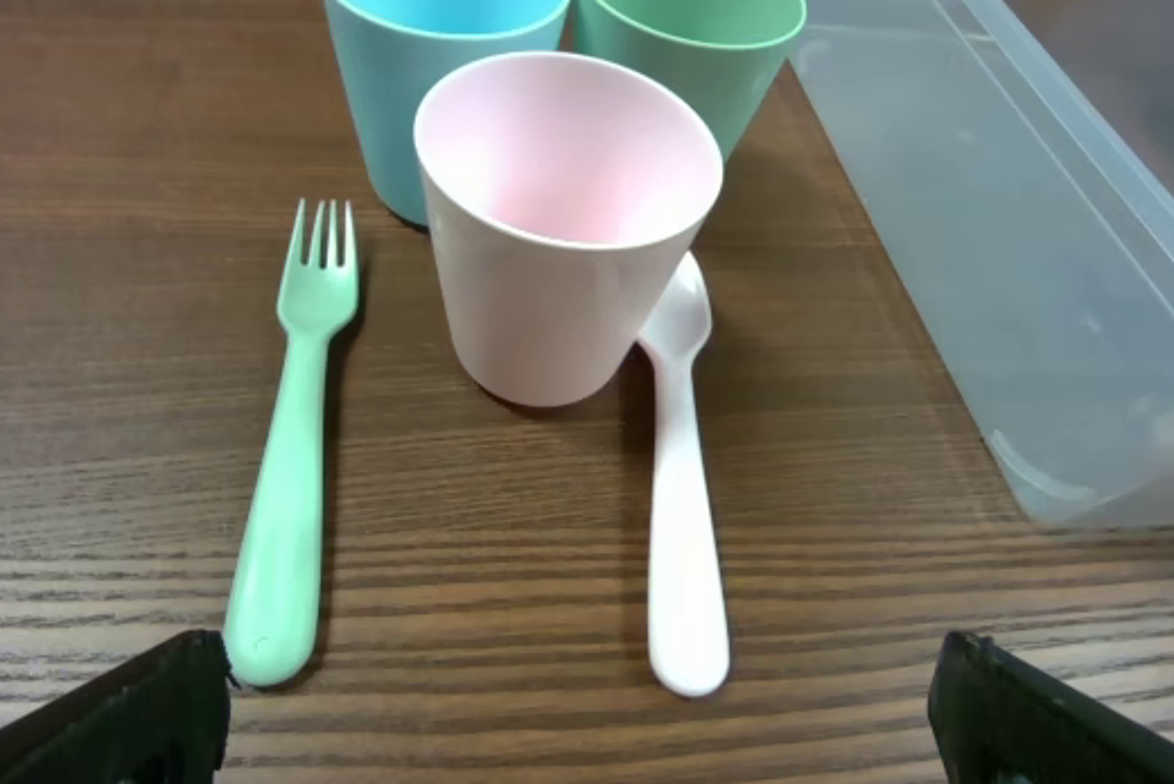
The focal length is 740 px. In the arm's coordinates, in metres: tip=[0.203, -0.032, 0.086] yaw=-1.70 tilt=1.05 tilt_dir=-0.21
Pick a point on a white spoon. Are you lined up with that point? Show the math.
White spoon: pixel (685, 486)
Spot straight below the gripper: (519, 771)
Error right in the image ≈ 0.045 m
Error up in the image ≈ 0.078 m
Image right, in the arm's axes = (cos(yaw), sin(yaw)) = (cos(-1.70), sin(-1.70)) = (-0.129, -0.992)
Image up, in the arm's axes = (-sin(yaw), cos(yaw)) = (0.992, -0.129)
Move = error right · image right + error up · image up = 0.045 · (-0.129, -0.992) + 0.078 · (0.992, -0.129) = (0.072, -0.055) m
Goal = tip + move = (0.203, -0.032) + (0.072, -0.055) = (0.275, -0.087) m
Distance to move = √(0.072² + (-0.055)²) = 0.091 m
Lined up (within 0.02 m)? 0.091 ≥ 0.02, so no
